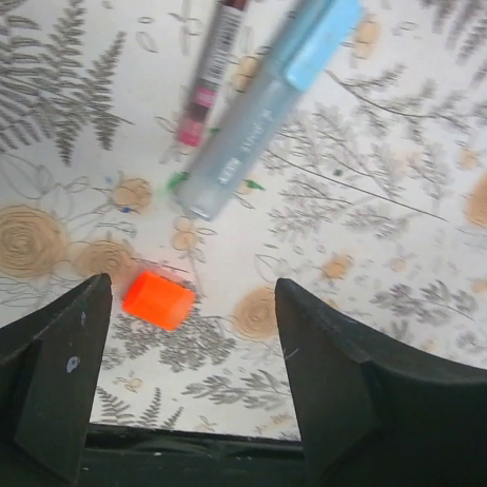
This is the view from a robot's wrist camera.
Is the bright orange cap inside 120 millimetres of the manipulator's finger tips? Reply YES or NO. YES
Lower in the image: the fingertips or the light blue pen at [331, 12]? the fingertips
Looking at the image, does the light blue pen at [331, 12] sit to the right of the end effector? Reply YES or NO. YES
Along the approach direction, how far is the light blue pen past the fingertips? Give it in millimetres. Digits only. 98
